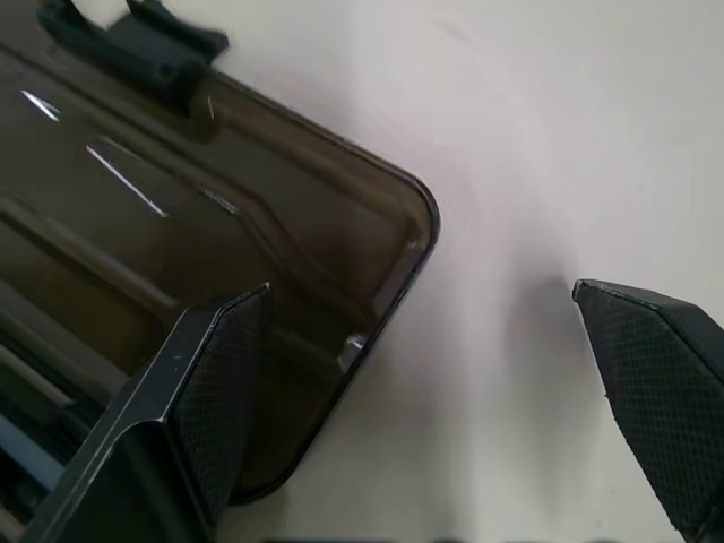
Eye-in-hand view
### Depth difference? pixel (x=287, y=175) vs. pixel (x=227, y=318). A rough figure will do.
3 centimetres

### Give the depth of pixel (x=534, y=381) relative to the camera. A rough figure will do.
10 centimetres

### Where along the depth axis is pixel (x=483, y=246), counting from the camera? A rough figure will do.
11 centimetres

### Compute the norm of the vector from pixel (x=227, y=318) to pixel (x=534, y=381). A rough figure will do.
7 centimetres

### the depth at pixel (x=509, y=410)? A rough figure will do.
10 centimetres

